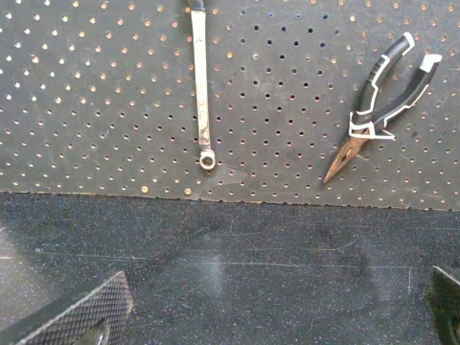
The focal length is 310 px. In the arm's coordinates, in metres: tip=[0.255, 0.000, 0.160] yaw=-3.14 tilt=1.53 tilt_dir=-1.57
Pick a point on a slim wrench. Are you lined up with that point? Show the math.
Slim wrench: at (202, 65)
Spot straight below the gripper: below the image
Error right in the image: about -0.086 m
Error up in the image: about 0.242 m
Image right, in the arm's axes = (cos(yaw), sin(yaw)) = (cos(-3.14), sin(-3.14)) = (-1.000, -0.002)
Image up, in the arm's axes = (-sin(yaw), cos(yaw)) = (0.002, -1.000)
Move = error right * image right + error up * image up = -0.086 * (-1.000, -0.002) + 0.242 * (0.002, -1.000) = (0.086, -0.242) m
New position = tip + move = (0.255, 0.000) + (0.086, -0.242) = (0.341, -0.242) m
Length of the move = sqrt(0.086^2 + (-0.242)^2) = 0.257 m
Lined up (within 0.02 m)? 0.257 >= 0.02, so no
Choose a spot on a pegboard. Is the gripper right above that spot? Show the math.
Pegboard: at (84, 120)
Spot straight below the gripper: below the image
Error right in the image: about -0.221 m
Error up in the image: about 0.243 m
Image right, in the arm's axes = (cos(yaw), sin(yaw)) = (cos(-3.14), sin(-3.14)) = (-1.000, -0.002)
Image up, in the arm's axes = (-sin(yaw), cos(yaw)) = (0.002, -1.000)
Move = error right * image right + error up * image up = -0.221 * (-1.000, -0.002) + 0.243 * (0.002, -1.000) = (0.221, -0.243) m
New position = tip + move = (0.255, 0.000) + (0.221, -0.243) = (0.476, -0.243) m
Length of the move = sqrt(0.221^2 + (-0.243)^2) = 0.328 m
Lined up (within 0.02 m)? 0.328 >= 0.02, so no
